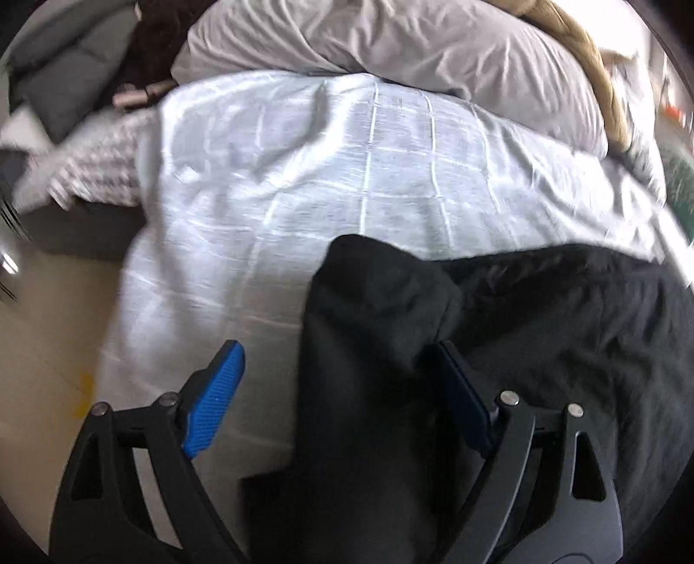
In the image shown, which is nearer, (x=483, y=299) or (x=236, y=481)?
(x=236, y=481)

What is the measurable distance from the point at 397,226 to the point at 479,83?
321mm

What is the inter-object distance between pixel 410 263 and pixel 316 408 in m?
0.086

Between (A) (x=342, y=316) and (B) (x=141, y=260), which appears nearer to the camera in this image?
(A) (x=342, y=316)

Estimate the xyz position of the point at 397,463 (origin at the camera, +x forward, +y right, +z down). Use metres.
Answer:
(0.083, 0.023, 0.073)

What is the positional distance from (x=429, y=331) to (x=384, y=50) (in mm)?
394

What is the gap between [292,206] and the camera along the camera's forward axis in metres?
0.202

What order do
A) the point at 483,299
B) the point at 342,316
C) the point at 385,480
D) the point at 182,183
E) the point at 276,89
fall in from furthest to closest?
the point at 276,89, the point at 182,183, the point at 483,299, the point at 342,316, the point at 385,480

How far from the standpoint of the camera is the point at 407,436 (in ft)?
0.303

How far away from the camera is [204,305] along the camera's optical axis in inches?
6.03

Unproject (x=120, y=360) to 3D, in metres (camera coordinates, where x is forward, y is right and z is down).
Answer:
(0.131, -0.149, 0.057)

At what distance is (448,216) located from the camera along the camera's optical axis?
199 millimetres

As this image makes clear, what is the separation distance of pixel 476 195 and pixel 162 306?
0.900ft

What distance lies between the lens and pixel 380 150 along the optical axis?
0.800ft

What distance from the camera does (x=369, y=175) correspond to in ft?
0.734

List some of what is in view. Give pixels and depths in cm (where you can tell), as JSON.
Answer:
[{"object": "large black garment", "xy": [541, 329], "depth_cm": 12.5}, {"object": "white bed sheet", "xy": [347, 182], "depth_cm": 21.7}, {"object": "grey pillow", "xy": [390, 39]}]

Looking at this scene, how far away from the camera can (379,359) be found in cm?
11.1

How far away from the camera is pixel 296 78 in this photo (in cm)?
31.0
